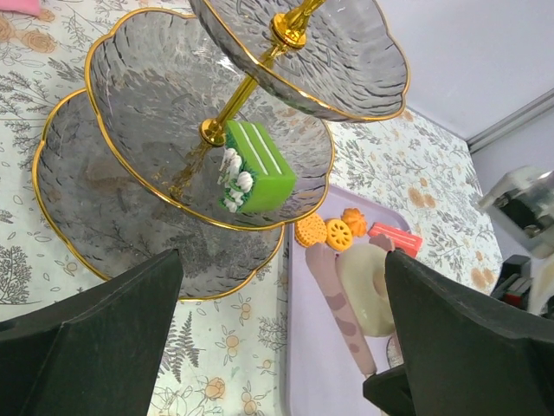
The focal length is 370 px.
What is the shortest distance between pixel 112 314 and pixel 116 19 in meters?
0.46

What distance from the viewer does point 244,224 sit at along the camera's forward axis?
0.26 metres

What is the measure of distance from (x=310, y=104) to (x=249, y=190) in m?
0.08

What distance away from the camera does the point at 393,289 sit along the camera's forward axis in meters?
0.14

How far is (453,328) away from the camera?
0.288ft

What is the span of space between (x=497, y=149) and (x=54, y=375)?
99.6 cm

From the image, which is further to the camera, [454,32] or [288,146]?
[454,32]

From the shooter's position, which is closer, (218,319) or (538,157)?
(218,319)

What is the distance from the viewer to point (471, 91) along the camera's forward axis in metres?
0.77

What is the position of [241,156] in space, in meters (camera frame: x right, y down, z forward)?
(-0.024, -0.034, 0.250)

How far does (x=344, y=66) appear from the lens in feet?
0.73

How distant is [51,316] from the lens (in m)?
0.08

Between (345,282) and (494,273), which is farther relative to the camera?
(494,273)

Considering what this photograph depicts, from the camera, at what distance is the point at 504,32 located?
0.65 metres

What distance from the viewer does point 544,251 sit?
0.547 feet

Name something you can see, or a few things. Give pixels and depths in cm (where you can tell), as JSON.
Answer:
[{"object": "green cake", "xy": [257, 168], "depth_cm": 24.3}, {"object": "glass stand", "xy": [146, 96]}]

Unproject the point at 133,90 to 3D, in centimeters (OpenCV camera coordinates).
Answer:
(-10.2, -8.4, 27.0)

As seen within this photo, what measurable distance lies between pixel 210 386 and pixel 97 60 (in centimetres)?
27.4
